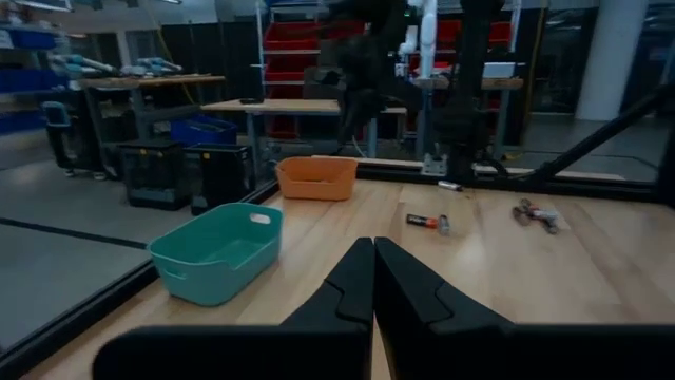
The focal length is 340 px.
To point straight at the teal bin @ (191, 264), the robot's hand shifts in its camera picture down.
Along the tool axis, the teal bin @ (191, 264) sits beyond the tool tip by 20.8cm.
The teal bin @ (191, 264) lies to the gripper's left.
